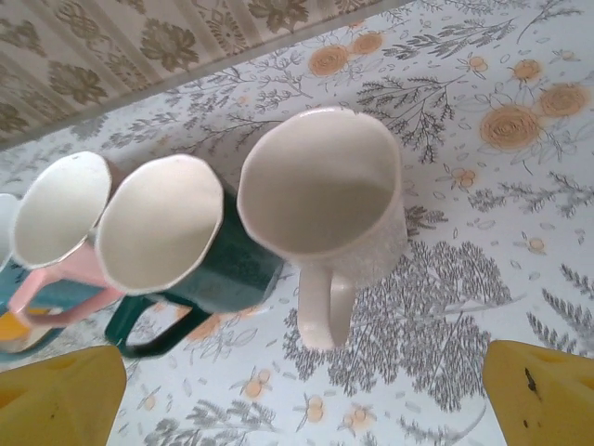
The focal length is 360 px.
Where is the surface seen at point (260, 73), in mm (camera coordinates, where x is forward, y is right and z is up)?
(385, -42, 158)

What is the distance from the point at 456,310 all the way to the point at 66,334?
33.8cm

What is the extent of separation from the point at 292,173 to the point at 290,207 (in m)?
0.020

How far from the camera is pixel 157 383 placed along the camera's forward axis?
28.4 cm

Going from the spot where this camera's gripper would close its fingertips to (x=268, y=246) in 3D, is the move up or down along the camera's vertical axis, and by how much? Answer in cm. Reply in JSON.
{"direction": "up", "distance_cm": 2.4}

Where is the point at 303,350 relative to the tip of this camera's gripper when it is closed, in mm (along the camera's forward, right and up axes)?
(164, 2, -55)

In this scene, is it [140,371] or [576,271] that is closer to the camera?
[576,271]

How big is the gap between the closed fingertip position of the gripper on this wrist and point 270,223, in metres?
0.109

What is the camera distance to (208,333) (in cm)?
28.7

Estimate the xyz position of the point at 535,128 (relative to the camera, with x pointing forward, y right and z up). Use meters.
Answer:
(0.264, 0.174, 0.069)

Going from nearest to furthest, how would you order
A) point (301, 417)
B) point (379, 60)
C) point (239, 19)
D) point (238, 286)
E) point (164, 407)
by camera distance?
1. point (238, 286)
2. point (301, 417)
3. point (164, 407)
4. point (379, 60)
5. point (239, 19)

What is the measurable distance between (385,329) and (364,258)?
9.0cm

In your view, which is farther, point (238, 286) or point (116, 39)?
point (116, 39)

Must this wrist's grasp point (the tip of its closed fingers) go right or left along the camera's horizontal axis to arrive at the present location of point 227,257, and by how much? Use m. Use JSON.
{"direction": "left", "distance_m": 0.040}

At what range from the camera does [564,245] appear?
22.9cm

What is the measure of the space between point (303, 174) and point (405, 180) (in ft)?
0.341

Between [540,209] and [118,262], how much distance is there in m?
0.271

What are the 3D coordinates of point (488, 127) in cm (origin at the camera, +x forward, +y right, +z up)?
(27.7, 14.5, 7.3)

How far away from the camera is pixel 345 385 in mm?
239

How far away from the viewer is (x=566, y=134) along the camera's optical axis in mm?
255

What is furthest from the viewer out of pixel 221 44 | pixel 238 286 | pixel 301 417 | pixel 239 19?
pixel 221 44

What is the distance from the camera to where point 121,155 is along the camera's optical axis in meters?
0.409

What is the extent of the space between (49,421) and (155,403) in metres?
0.243

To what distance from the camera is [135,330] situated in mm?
311

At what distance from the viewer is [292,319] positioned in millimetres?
269

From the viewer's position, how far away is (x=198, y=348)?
285 mm

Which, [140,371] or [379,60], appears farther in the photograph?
[379,60]
